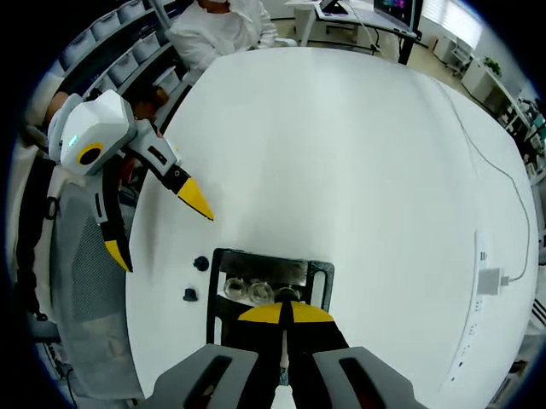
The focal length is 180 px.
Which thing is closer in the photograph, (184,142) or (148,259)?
(148,259)

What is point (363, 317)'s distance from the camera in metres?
0.168

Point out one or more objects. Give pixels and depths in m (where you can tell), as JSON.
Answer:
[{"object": "vise", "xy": [256, 256], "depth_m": 0.158}, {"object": "glass vials", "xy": [259, 293]}]

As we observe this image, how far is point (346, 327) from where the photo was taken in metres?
0.168

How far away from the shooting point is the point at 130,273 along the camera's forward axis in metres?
0.212

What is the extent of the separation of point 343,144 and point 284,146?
0.264 feet

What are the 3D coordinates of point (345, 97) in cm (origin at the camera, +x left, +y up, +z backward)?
(-10.8, 20.4, -24.5)

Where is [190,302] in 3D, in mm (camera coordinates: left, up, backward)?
(117, -110, -193)

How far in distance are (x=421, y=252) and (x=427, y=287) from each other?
0.049 m

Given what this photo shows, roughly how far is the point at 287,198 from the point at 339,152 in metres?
0.094

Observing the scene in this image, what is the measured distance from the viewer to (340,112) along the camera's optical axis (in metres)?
0.237

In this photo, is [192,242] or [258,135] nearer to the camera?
[192,242]

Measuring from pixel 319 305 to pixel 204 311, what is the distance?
0.457ft

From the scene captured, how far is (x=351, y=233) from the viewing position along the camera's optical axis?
0.635 feet

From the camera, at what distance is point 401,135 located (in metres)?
0.218

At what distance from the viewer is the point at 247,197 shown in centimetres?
21.8

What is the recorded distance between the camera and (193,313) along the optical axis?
7.45 inches

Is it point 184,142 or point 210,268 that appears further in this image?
point 184,142
